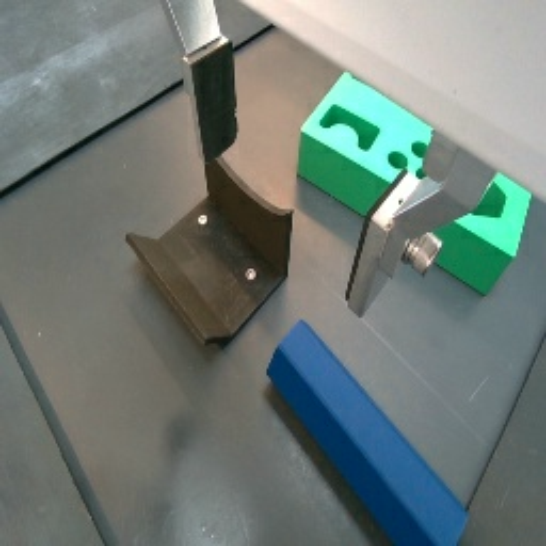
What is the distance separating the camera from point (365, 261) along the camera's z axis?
120mm

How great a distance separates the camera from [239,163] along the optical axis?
417 millimetres

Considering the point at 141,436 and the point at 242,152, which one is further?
the point at 242,152

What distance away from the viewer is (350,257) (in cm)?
35.6

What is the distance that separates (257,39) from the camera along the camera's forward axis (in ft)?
1.794

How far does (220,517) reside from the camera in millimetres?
248

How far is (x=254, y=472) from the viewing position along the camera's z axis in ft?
0.862

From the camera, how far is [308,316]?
32.4cm

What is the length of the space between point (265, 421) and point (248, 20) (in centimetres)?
47.8

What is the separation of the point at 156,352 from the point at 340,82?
1.052 ft

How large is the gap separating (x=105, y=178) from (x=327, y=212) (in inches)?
10.57

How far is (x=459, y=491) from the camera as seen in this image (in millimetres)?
258

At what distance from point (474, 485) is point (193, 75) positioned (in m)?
0.296

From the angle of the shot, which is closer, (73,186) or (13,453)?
(13,453)

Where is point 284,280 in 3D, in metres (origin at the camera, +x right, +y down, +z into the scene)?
(0.018, 0.006, 0.341)

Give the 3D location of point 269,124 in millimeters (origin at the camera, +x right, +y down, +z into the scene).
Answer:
(4, -151, 451)

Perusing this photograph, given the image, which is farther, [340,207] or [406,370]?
[340,207]

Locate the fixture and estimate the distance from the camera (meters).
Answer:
(216, 261), 0.342 meters

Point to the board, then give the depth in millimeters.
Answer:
[346,158], 353 millimeters
